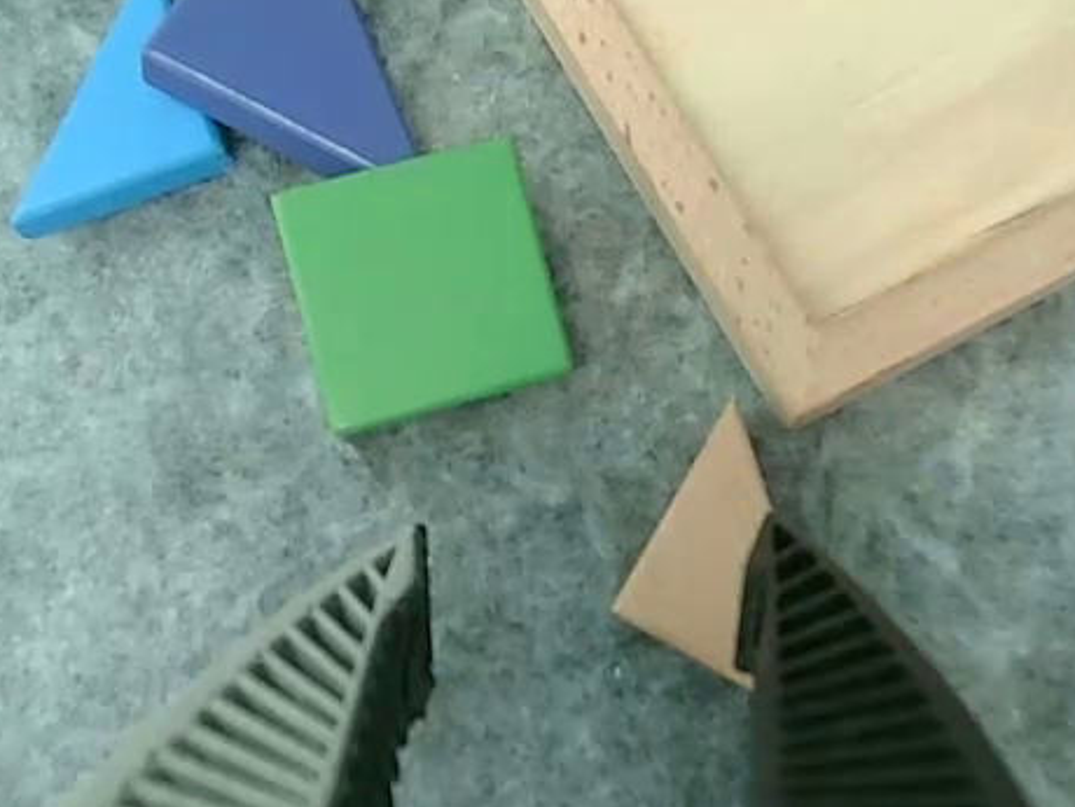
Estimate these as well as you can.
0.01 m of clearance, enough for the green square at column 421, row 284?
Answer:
Nope.
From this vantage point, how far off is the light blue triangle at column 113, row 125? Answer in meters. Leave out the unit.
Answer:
0.148
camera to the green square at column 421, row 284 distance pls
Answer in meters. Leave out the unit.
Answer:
0.131
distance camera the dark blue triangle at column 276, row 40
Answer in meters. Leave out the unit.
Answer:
0.145
